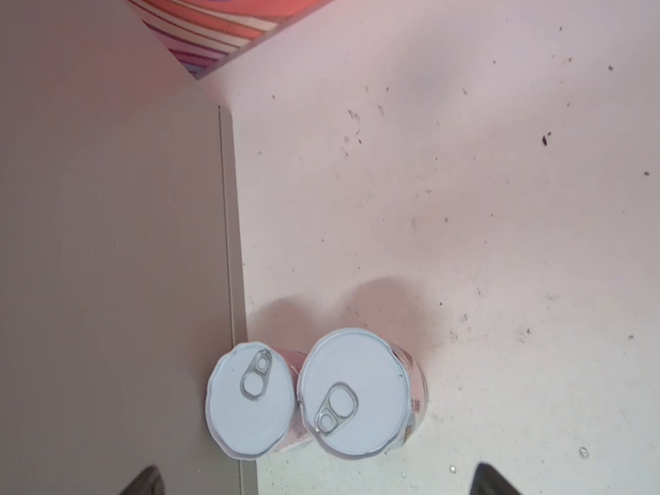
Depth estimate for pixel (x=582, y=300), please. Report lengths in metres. about 0.260 metres
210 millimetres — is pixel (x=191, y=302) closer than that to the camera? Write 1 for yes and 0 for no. 0
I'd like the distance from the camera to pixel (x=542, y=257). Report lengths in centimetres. about 27.8 centimetres
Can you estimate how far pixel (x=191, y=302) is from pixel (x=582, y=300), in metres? about 0.282 metres
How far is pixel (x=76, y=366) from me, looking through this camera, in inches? about 7.7 inches
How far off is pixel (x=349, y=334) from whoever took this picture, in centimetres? about 24.8 centimetres
